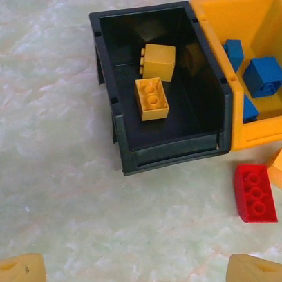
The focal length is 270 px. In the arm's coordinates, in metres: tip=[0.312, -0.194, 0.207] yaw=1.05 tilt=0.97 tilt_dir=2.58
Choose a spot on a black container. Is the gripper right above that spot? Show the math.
Black container: pixel (171, 148)
Where the gripper would land: (124, 280)
Error right in the image ≈ 0.043 m
Error up in the image ≈ 0.125 m
Image right, in the arm's axes = (cos(yaw), sin(yaw)) = (cos(1.05), sin(1.05)) = (0.498, 0.867)
Image up, in the arm's axes = (-sin(yaw), cos(yaw)) = (-0.867, 0.498)
Move = error right × image right + error up × image up = 0.043 × (0.498, 0.867) + 0.125 × (-0.867, 0.498) = (-0.087, 0.100) m
Goal = tip + move = (0.312, -0.194) + (-0.087, 0.100) = (0.225, -0.094) m
Length of the move = √((-0.087)² + 0.100²) = 0.133 m
Lined up (within 0.02 m)? 0.133 ≥ 0.02, so no
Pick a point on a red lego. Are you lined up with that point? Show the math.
Red lego: pixel (255, 192)
Where the gripper would land: (124, 280)
Error right in the image ≈ 0.138 m
Error up in the image ≈ 0.089 m
Image right, in the arm's axes = (cos(yaw), sin(yaw)) = (cos(1.05), sin(1.05)) = (0.498, 0.867)
Image up, in the arm's axes = (-sin(yaw), cos(yaw)) = (-0.867, 0.498)
Move = error right × image right + error up × image up = 0.138 × (0.498, 0.867) + 0.089 × (-0.867, 0.498) = (-0.008, 0.164) m
Goal = tip + move = (0.312, -0.194) + (-0.008, 0.164) = (0.304, -0.030) m
Length of the move = √((-0.008)² + 0.164²) = 0.164 m
Lined up (within 0.02 m)? 0.164 ≥ 0.02, so no
